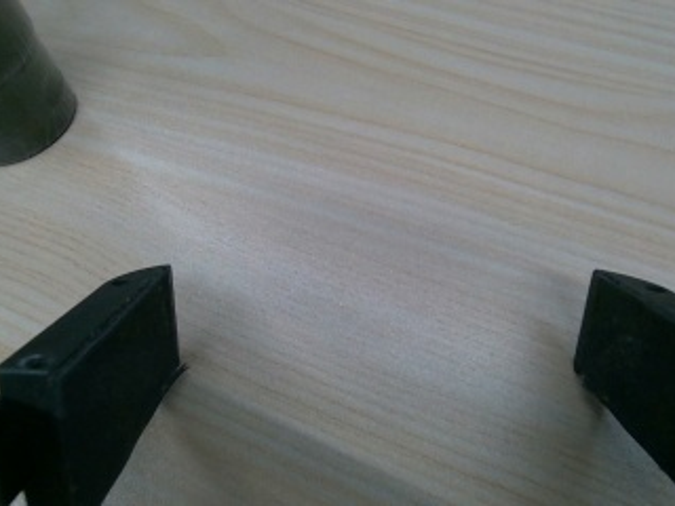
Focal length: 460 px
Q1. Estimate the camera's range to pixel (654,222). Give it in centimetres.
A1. 11.9

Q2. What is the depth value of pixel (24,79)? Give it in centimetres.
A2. 11.4

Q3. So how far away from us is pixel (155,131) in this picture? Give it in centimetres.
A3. 13.2

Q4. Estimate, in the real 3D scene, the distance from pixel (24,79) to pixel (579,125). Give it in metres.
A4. 0.152

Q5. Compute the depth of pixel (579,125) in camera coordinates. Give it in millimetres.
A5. 135

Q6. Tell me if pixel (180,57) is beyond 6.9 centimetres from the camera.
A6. Yes.

